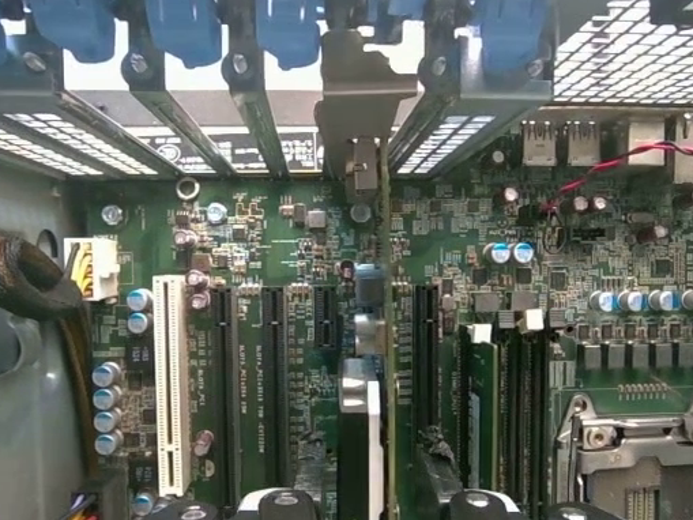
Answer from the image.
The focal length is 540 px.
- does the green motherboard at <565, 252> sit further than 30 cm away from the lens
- No
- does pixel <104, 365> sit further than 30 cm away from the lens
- No
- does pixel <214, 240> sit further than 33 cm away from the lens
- No
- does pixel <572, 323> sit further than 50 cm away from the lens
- No
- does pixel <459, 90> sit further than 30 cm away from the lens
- No
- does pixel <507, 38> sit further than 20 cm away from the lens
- No
